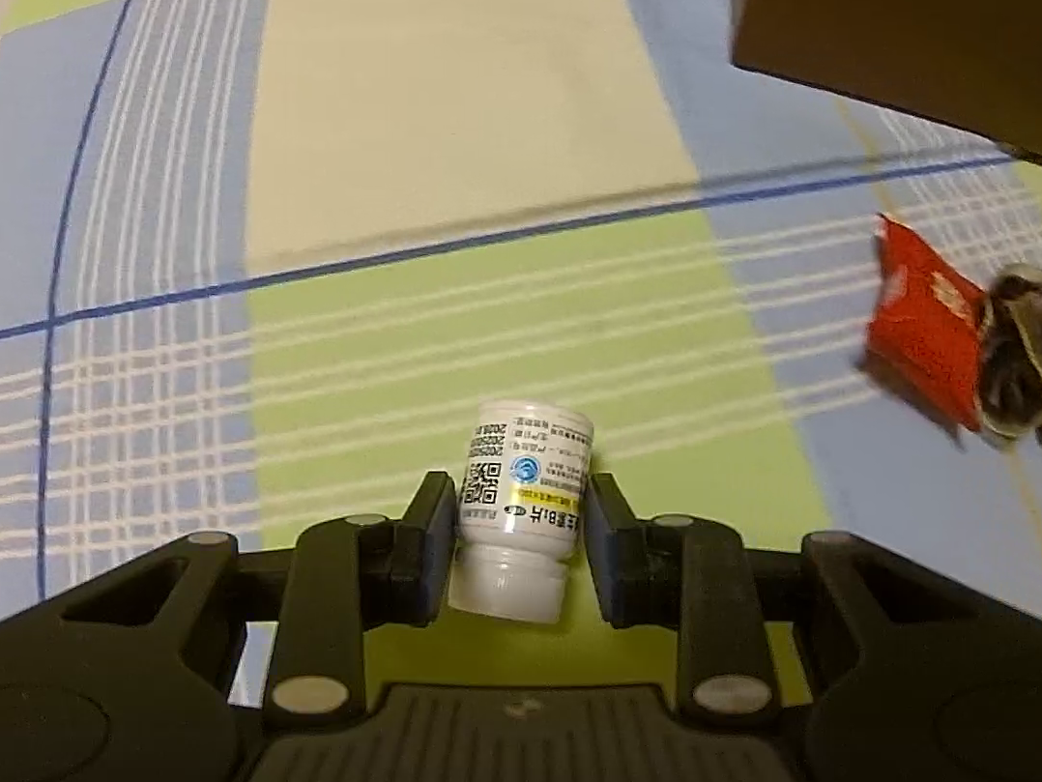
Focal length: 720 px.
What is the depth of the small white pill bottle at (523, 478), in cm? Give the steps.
Physical size ~ 4.5 cm
Edges: (504, 617), (535, 402)
Size in pixels = sqrt((535 - 504)**2 + (617 - 402)**2) = 217 px
Distance = focal length * physical size / size in pixels = 720 * 4.5 / 217 = 14.9 cm
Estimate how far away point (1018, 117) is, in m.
0.227
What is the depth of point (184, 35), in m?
0.262
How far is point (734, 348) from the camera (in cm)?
20.1
